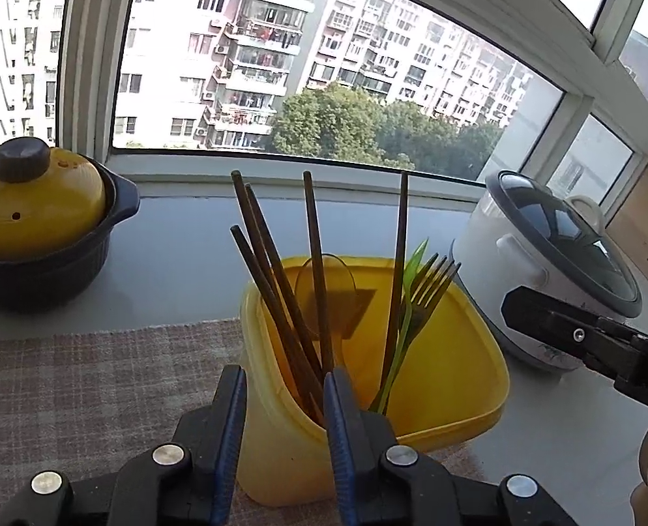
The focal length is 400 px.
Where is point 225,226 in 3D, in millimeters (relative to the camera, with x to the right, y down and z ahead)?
(-113, -43, 453)

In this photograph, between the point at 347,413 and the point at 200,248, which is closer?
the point at 347,413

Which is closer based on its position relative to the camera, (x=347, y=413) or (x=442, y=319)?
(x=347, y=413)

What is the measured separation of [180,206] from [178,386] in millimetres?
242

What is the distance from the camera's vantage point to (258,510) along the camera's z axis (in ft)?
0.759

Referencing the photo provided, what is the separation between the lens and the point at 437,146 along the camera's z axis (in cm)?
69.9

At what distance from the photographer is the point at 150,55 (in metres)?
0.383

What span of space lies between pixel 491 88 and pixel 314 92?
353mm

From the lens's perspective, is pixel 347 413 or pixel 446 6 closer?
pixel 347 413

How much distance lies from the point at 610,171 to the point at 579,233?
1.026 meters

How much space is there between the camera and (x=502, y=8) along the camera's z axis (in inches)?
17.51

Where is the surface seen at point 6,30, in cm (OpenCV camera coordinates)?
(-32.5, -25.5, 27.0)

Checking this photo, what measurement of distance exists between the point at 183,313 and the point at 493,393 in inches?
10.14

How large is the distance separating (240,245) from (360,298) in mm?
110

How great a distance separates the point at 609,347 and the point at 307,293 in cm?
15.6

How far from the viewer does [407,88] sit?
57.5cm

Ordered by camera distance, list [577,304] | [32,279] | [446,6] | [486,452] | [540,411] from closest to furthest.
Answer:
[32,279], [486,452], [577,304], [540,411], [446,6]

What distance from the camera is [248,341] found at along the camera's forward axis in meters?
0.172

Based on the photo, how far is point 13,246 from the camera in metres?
0.218

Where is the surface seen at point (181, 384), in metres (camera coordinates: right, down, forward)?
(-0.107, 0.093, 0.282)

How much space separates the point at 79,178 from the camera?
276 mm

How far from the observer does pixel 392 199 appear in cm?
66.3

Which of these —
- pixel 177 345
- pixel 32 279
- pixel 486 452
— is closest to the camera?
pixel 32 279
